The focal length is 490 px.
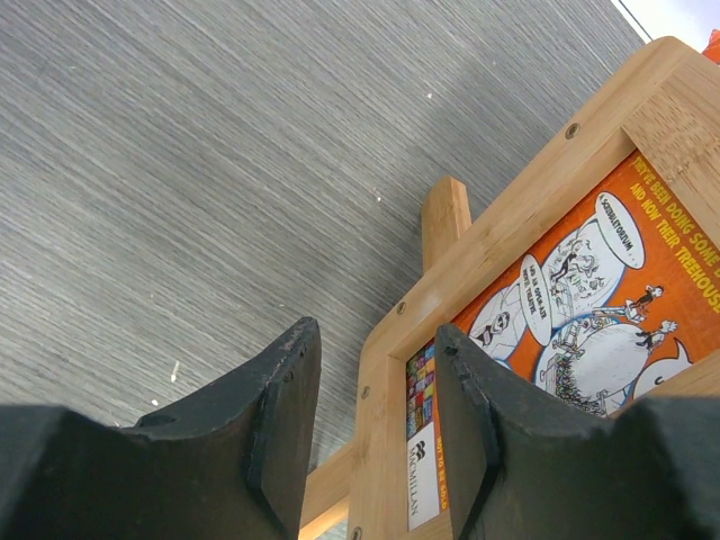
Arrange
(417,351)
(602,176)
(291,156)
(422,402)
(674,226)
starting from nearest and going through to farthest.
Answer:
(674,226) → (602,176) → (422,402) → (417,351) → (291,156)

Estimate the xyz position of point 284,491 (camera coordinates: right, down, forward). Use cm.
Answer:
(-1.4, 4.3, 9.4)

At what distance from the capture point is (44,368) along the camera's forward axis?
233 mm

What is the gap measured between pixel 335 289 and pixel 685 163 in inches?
7.32

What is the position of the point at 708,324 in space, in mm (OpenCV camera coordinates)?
(85, 13, 113)

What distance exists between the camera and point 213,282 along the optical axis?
0.841ft

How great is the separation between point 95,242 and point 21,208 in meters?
0.033

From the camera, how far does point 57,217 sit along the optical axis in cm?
23.4

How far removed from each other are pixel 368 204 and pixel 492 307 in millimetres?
110

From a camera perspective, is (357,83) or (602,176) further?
(357,83)

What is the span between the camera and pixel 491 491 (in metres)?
0.069

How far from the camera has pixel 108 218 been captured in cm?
24.0

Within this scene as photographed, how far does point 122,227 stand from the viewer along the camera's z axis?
0.242 m

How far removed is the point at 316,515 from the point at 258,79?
224 millimetres

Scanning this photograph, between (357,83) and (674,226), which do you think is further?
(357,83)

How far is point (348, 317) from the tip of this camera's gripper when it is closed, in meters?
0.132

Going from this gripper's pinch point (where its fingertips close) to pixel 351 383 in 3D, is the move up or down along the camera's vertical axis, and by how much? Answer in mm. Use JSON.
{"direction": "down", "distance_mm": 47}

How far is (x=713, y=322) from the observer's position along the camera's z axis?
0.368 ft

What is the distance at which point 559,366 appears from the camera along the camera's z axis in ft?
0.496

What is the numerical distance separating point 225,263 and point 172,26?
0.122m

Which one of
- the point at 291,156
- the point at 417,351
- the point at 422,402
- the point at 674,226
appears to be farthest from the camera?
the point at 291,156

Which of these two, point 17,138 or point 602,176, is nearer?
point 602,176

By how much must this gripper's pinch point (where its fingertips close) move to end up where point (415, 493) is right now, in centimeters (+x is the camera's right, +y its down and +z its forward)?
(1.7, 7.0, 4.2)

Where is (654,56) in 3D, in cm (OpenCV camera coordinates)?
(10.0, -7.2, 15.9)

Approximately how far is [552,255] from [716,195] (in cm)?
7.0

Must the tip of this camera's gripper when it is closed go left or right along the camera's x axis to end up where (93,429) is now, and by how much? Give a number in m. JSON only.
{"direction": "left", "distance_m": 0.026}

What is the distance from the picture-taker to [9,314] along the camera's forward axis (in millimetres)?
228
